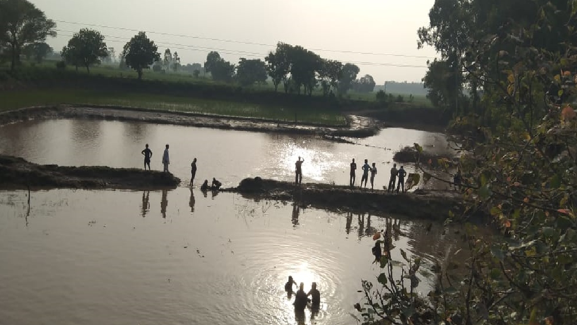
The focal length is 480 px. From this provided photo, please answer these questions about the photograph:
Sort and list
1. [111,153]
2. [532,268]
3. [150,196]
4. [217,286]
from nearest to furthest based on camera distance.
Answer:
[532,268], [217,286], [150,196], [111,153]

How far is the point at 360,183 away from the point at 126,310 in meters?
16.2

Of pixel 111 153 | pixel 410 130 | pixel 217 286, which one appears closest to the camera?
pixel 217 286

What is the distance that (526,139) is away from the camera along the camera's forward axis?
14.4 feet

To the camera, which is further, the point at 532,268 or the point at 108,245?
the point at 108,245

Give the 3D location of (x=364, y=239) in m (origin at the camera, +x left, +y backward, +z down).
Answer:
(-2.52, -15.81, 2.55)

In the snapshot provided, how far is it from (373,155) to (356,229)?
17579 millimetres

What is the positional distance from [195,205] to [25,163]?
25.2 feet

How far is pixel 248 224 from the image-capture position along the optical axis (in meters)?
16.1

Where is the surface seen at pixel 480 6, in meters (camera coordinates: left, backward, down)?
(-15.25, -37.80, -12.36)

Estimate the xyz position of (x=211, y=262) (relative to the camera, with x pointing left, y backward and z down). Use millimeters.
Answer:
(2022, -12433, 2610)

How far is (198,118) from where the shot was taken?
148 feet

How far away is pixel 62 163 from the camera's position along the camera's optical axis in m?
23.3

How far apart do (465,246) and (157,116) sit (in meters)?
34.9

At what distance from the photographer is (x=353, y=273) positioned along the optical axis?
1271 centimetres

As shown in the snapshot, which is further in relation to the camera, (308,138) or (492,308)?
(308,138)

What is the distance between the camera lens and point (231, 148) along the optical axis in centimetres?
3221

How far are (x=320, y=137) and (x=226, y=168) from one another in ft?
56.7

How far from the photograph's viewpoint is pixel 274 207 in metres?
18.7

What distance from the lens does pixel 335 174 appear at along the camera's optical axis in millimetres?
26133

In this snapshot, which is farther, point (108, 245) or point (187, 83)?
point (187, 83)

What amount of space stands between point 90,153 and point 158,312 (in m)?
18.9

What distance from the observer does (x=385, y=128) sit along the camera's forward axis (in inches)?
2239
